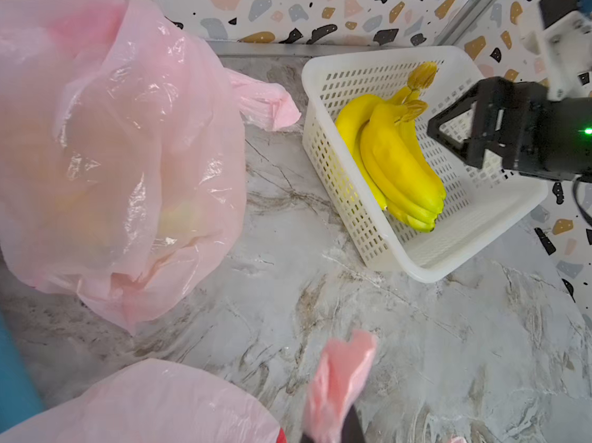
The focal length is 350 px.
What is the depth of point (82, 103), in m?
0.198
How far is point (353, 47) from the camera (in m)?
0.632
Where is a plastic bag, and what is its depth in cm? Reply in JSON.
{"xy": [76, 105], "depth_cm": 19.7}
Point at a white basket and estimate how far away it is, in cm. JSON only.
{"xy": [490, 197], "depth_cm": 56.9}
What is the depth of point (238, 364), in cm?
33.8
